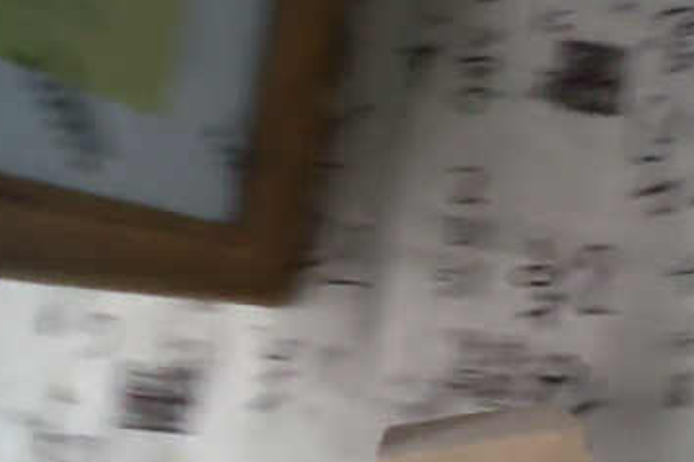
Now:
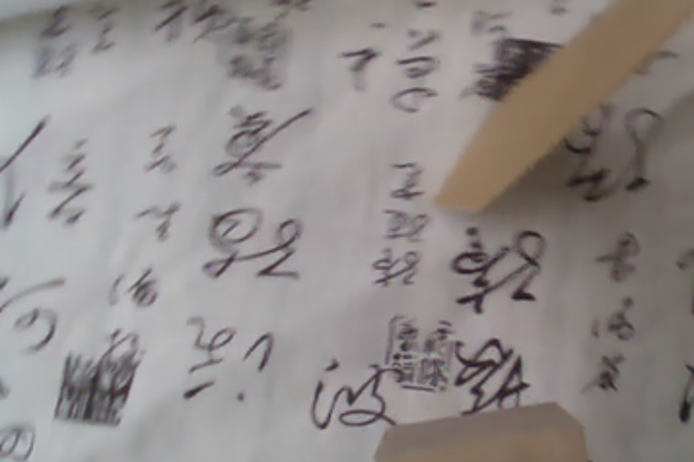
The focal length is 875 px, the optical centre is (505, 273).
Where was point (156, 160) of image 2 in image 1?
out of view
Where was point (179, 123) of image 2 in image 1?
out of view
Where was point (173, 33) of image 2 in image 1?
out of view
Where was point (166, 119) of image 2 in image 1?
out of view
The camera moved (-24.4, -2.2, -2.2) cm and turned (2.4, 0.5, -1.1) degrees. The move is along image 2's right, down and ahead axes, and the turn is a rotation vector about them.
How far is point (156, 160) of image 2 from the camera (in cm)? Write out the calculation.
Same point in image 1: out of view, so can't triangulate
Estimated depth ≈ 39.0 cm
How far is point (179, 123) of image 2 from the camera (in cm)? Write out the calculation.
Same point in image 1: out of view, so can't triangulate
Estimated depth ≈ 39.1 cm
